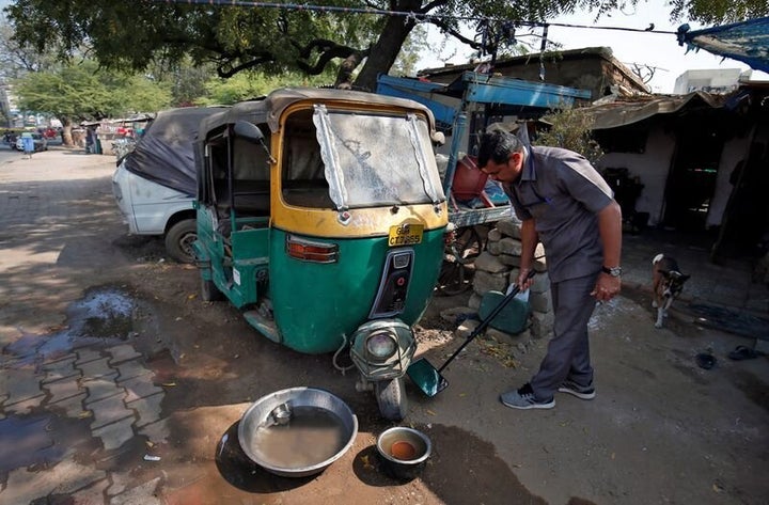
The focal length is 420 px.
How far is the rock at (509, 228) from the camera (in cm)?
432.8
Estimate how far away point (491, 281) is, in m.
4.52
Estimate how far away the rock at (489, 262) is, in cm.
449.6
